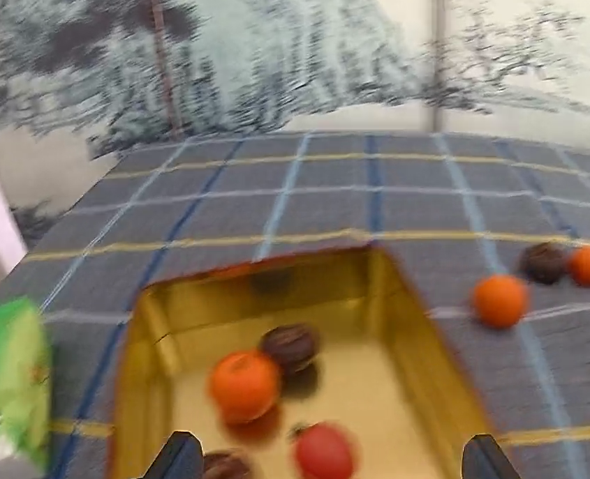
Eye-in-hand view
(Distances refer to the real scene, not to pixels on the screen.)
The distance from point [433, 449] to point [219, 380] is thirteen centimetres.
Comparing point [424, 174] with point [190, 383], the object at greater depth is point [424, 174].
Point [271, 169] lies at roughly fifty-seven centimetres from the camera.
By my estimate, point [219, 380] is twenty-three centimetres from the camera.
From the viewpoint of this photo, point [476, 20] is sixty-six centimetres away.
